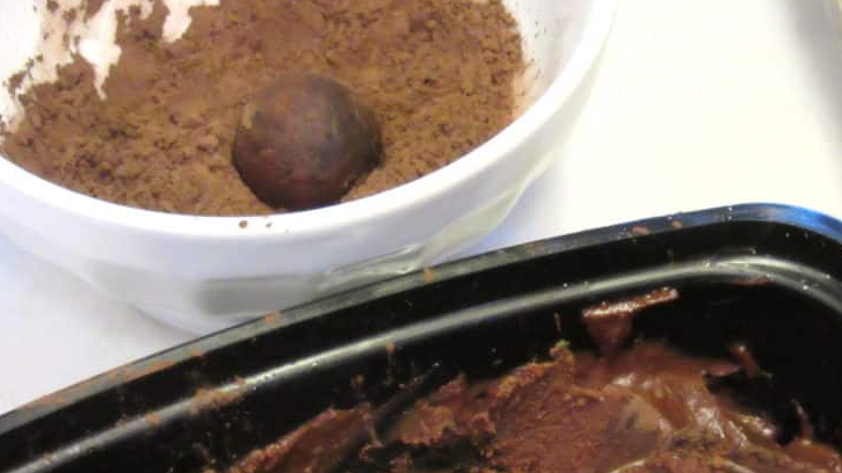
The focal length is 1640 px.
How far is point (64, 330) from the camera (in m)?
0.354
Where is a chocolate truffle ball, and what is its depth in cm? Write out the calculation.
Location: (305, 142)
Opposite edges: (232, 162), (377, 121)
Apparent size = sqrt((377 - 232)**2 + (162 - 121)**2) = 151 px
Actual size ~ 3.1 cm
Depth = focal length * actual size / apparent size = 1640 * 3.1 / 151 = 33.7 cm
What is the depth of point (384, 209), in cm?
30.3
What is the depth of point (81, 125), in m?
0.349
